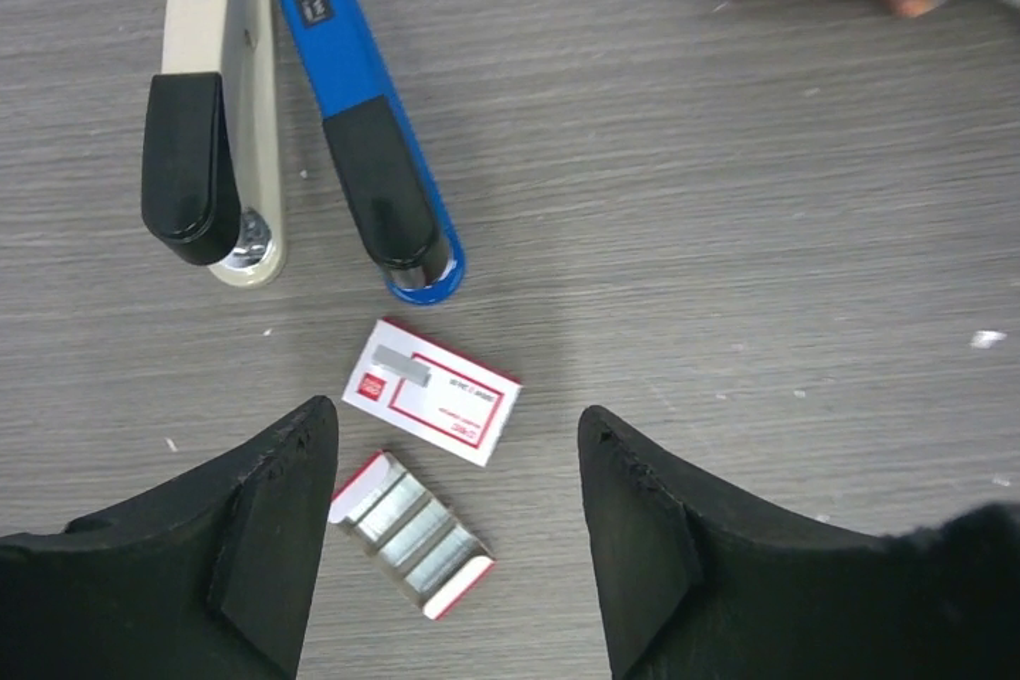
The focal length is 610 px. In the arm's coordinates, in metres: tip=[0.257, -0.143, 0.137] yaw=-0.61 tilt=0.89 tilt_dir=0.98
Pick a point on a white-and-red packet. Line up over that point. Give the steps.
White-and-red packet: pixel (420, 386)
Where the gripper would land: (463, 389)
Offset right in the image ≈ -0.019 m
Offset up in the image ≈ 0.001 m
Image right, in the arm's axes = (cos(yaw), sin(yaw)) = (cos(-0.61), sin(-0.61)) = (0.820, -0.573)
Image up, in the arm's axes = (-sin(yaw), cos(yaw)) = (0.573, 0.820)
Move = offset right × image right + offset up × image up = -0.019 × (0.820, -0.573) + 0.001 × (0.573, 0.820) = (-0.015, 0.012) m
Goal = tip + move = (0.257, -0.143) + (-0.015, 0.012) = (0.242, -0.131) m
Distance to move = √((-0.015)² + 0.012²) = 0.019 m
Lined up already (within 0.02 m)? 0.019 < 0.02, so yes
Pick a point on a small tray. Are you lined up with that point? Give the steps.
Small tray: pixel (424, 548)
Where the gripper would land: (463, 389)
Offset right in the image ≈ -0.018 m
Offset up in the image ≈ -0.072 m
Image right, in the arm's axes = (cos(yaw), sin(yaw)) = (cos(-0.61), sin(-0.61)) = (0.820, -0.573)
Image up, in the arm's axes = (-sin(yaw), cos(yaw)) = (0.573, 0.820)
Move = offset right × image right + offset up × image up = -0.018 × (0.820, -0.573) + (-0.072) × (0.573, 0.820) = (-0.056, -0.049) m
Goal = tip + move = (0.257, -0.143) + (-0.056, -0.049) = (0.201, -0.192) m
Distance to move = √((-0.056)² + (-0.049)²) = 0.074 m
Lined up (within 0.02 m)? 0.074 ≥ 0.02, so no
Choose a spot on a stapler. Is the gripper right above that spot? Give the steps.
Stapler: pixel (210, 140)
Where the gripper would land: (463, 389)
Offset right in the image ≈ -0.087 m
Offset up in the image ≈ 0.089 m
Image right, in the arm's axes = (cos(yaw), sin(yaw)) = (cos(-0.61), sin(-0.61)) = (0.820, -0.573)
Image up, in the arm's axes = (-sin(yaw), cos(yaw)) = (0.573, 0.820)
Move = offset right × image right + offset up × image up = -0.087 × (0.820, -0.573) + 0.089 × (0.573, 0.820) = (-0.020, 0.123) m
Goal = tip + move = (0.257, -0.143) + (-0.020, 0.123) = (0.237, -0.020) m
Distance to move = √((-0.020)² + 0.123²) = 0.125 m
Lined up (within 0.02 m)? 0.125 ≥ 0.02, so no
